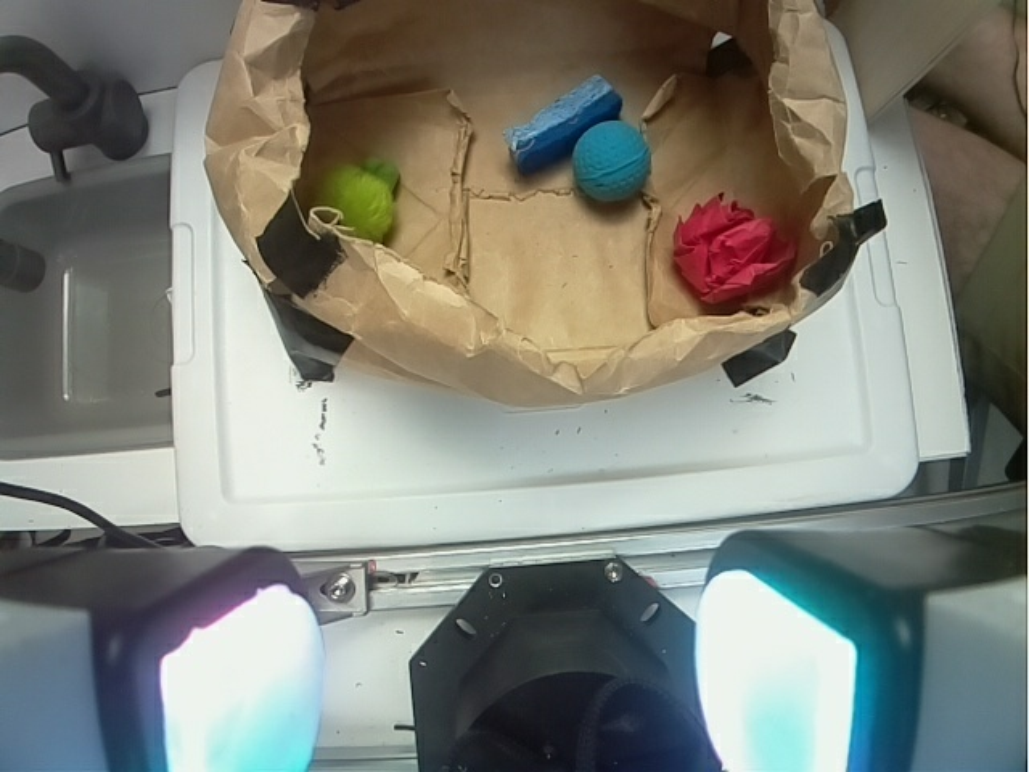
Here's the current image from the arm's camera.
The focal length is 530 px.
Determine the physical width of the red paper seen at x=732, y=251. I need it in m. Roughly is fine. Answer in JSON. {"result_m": 0.06}
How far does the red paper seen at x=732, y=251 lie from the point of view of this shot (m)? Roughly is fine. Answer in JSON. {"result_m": 0.25}
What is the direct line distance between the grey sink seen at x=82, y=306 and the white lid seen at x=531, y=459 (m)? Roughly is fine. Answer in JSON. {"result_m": 0.30}
